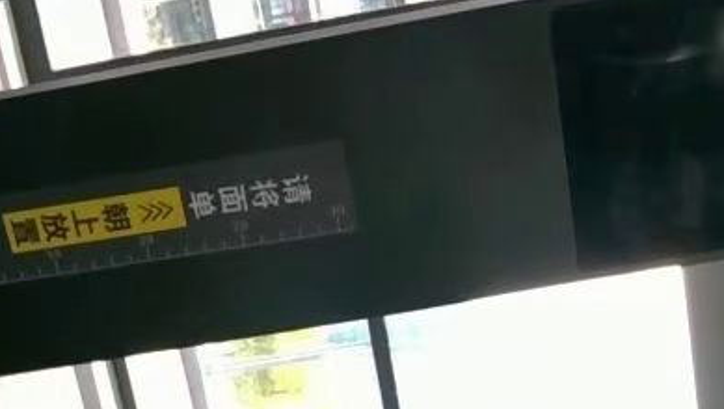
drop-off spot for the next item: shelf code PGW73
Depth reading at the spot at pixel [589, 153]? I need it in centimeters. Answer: I'd say 35.5cm.
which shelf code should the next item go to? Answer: the next item should go to shelf code PGW73.
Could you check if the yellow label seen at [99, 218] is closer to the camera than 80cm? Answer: yes
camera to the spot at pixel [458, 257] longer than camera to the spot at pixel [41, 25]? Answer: no
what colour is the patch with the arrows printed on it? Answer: yellow with black print
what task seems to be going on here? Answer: nothing is being handled in view, but the printed chinese text about placing the waybill face up suggests a parcel scanning or sorting station.
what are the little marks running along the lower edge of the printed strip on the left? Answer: ruler-like scale markings
